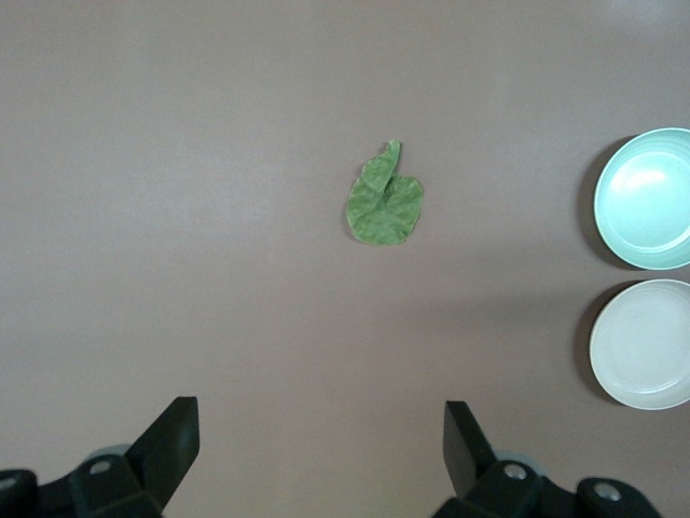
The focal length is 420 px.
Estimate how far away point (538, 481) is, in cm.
10.1
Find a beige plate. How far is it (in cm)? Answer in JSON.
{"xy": [645, 343], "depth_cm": 62.7}
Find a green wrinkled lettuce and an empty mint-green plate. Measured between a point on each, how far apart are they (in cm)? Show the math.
Green wrinkled lettuce: pixel (383, 201), depth ~ 59.6 cm
Empty mint-green plate: pixel (650, 200), depth ~ 60.0 cm
Offset in the image plane ~ 38.9 cm
Depth offset = 60.0 - 59.6 = 0.4 cm
Total distance = sqrt(offset in the image plane**2 + depth offset**2) = sqrt(38.9**2 + 0.4**2) = 38.9 cm
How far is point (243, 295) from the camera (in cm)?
62.3
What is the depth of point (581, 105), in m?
0.592
